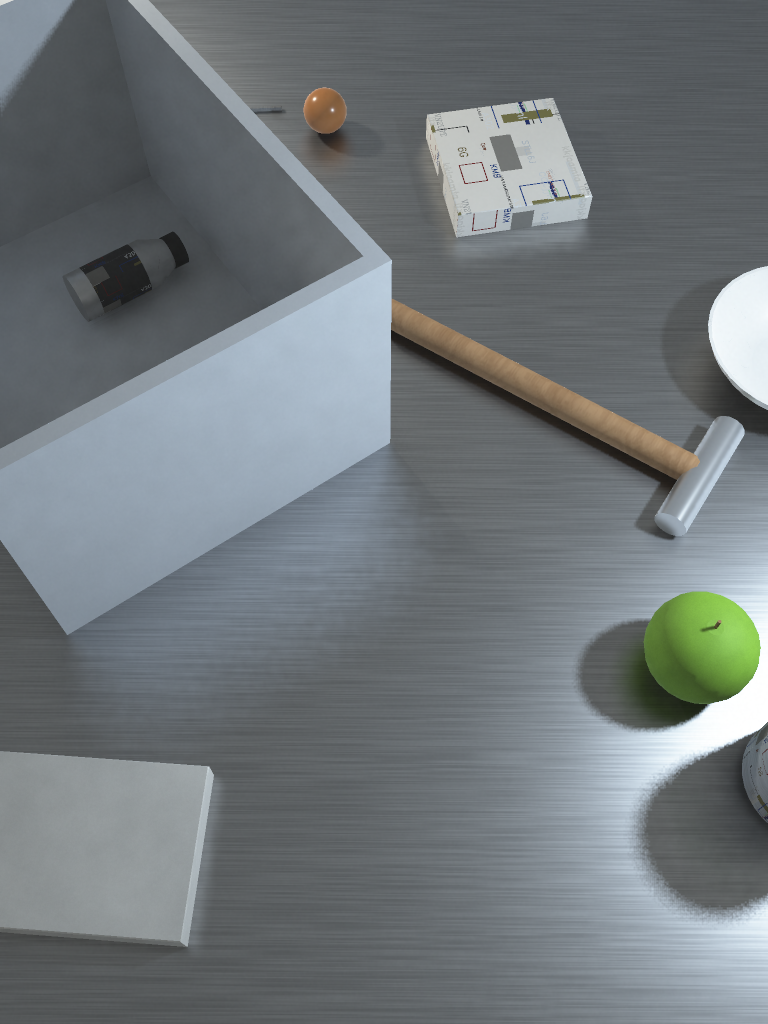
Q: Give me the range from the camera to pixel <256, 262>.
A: 34.5 inches
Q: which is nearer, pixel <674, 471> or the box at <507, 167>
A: Pixel <674, 471>
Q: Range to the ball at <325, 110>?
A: 39.9 inches
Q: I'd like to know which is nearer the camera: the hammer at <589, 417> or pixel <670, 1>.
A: The hammer at <589, 417>
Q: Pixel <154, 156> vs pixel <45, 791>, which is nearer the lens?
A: Pixel <45, 791>
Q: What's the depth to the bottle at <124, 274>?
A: 35.6 inches
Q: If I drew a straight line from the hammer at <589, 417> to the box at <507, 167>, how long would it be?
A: 11.3 inches
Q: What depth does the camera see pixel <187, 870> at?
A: 26.7 inches
